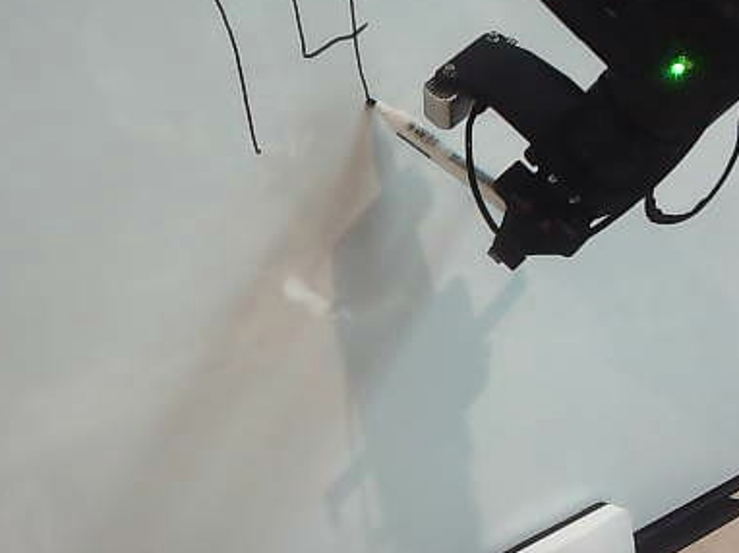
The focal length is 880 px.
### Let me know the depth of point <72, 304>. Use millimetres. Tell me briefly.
That's 516 millimetres.

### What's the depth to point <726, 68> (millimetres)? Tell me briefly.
About 407 millimetres from the camera.

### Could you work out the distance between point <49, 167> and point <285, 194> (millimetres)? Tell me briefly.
149 millimetres or so.

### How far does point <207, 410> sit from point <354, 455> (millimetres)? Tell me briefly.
It comes to 122 millimetres.

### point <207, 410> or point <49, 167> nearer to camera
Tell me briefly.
Point <49, 167> is nearer the lens.

